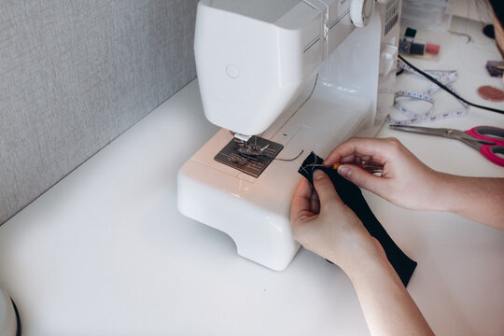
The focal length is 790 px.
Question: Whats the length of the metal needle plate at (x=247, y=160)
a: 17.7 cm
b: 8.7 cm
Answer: b

